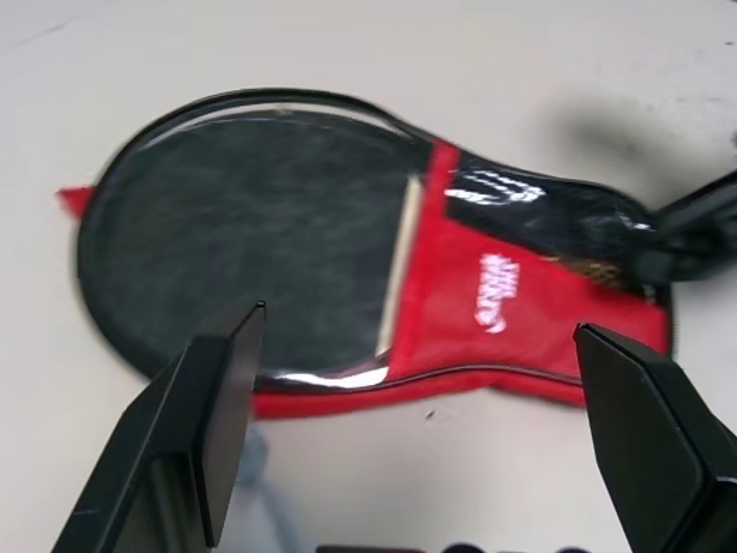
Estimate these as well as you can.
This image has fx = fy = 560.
Input: Give me the depth of pixel [488, 342].
Options: 24 centimeters | 16 centimeters
Output: 24 centimeters
Input: Give me the depth of pixel [182, 196].
Options: 29 centimeters | 12 centimeters | 44 centimeters | 19 centimeters
Output: 29 centimeters
Input: Give me the depth of pixel [236, 278].
Options: 76 centimeters | 53 centimeters | 37 centimeters | 26 centimeters
Output: 26 centimeters
Input: Give me the depth of pixel [247, 223].
Options: 146 centimeters | 48 centimeters | 28 centimeters | 84 centimeters
Output: 28 centimeters
Input: Give me the depth of pixel [298, 264].
Options: 38 centimeters | 26 centimeters
Output: 26 centimeters
